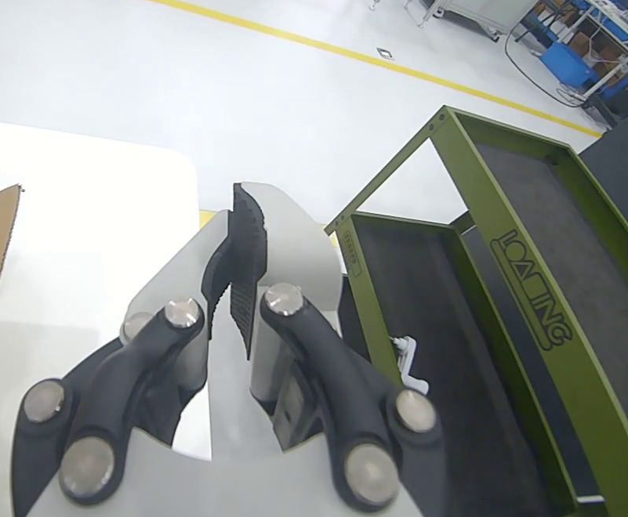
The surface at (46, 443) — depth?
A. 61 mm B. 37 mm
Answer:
A. 61 mm
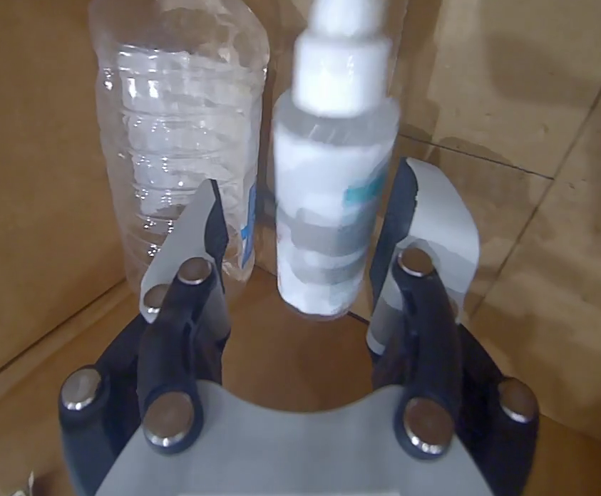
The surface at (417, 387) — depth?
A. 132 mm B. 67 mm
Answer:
B. 67 mm
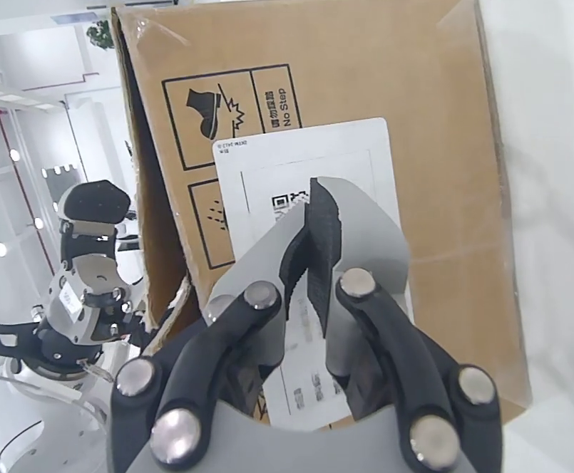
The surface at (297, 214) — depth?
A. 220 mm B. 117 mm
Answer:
B. 117 mm
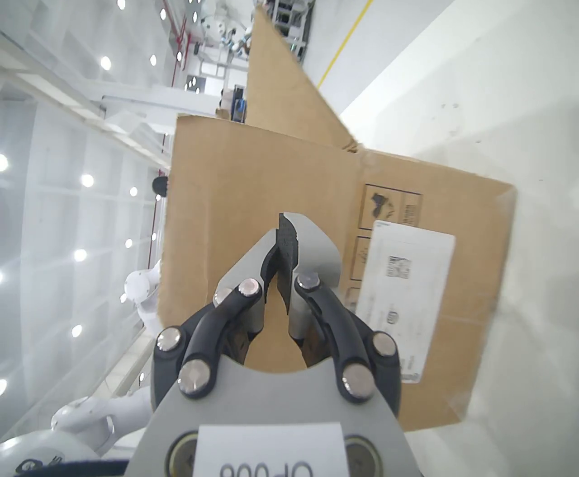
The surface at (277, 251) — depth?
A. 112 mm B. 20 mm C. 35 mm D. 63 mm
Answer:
A. 112 mm
